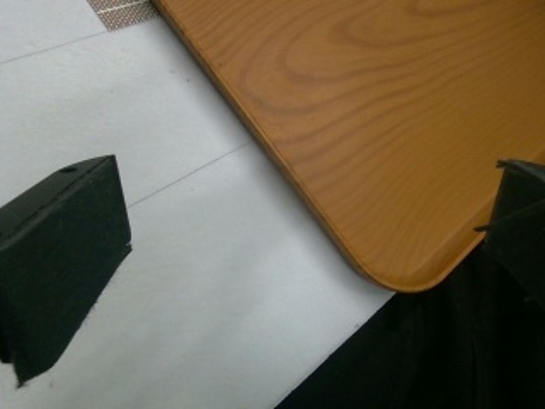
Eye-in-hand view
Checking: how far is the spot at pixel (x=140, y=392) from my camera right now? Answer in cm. About 14.1 cm
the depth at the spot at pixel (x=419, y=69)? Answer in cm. About 24.4 cm
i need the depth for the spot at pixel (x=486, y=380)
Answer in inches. About 8.7 in
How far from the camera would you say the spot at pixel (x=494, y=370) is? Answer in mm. About 222 mm
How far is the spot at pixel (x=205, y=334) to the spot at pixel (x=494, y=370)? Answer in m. About 0.184 m
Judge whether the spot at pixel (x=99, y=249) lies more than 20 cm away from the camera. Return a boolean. False
